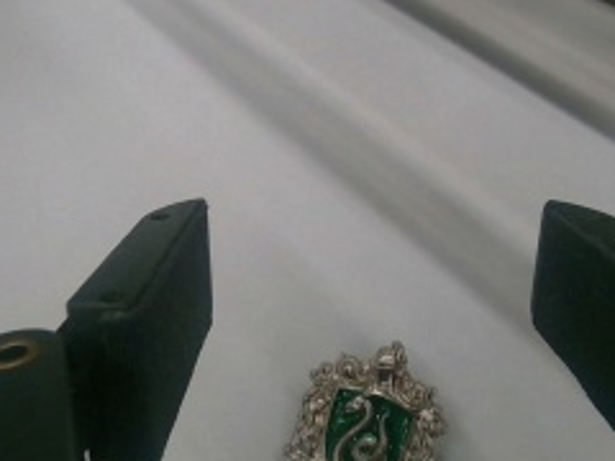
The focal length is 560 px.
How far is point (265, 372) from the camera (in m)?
0.147
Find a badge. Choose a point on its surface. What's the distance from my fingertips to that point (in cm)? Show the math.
Where the fingertips would meet: pixel (356, 234), depth ≈ 11.2 cm
Badge: pixel (367, 423), depth ≈ 12.7 cm
Ahead = object depth - fingertip depth = 12.7 - 11.2 = 1.5 cm
Right of the fingertips ≈ 0.4 cm
Down from the fingertips ≈ 4.4 cm
Total distance = sqrt(ahead^2 + right^2 + down^2) = sqrt(1.5^2 + 0.4^2 + 4.4^2) = 4.7 cm
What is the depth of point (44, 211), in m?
0.180
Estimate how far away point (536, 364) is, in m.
0.142
